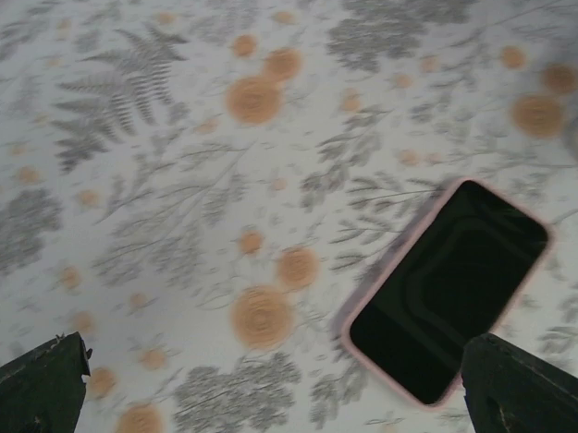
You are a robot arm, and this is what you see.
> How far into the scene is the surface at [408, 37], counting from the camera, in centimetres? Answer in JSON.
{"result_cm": 34.1}
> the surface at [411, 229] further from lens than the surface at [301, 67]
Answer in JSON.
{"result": false}
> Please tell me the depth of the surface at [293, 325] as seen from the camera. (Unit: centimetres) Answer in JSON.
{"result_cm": 27.0}
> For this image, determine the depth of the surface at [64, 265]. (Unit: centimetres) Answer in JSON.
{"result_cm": 28.4}
